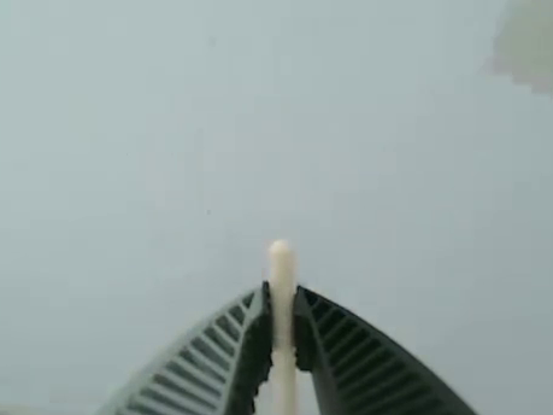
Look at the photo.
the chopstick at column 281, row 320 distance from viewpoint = 125 mm
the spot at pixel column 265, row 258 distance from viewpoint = 363 mm
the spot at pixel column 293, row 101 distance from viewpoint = 319 mm
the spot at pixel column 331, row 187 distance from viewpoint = 346 mm
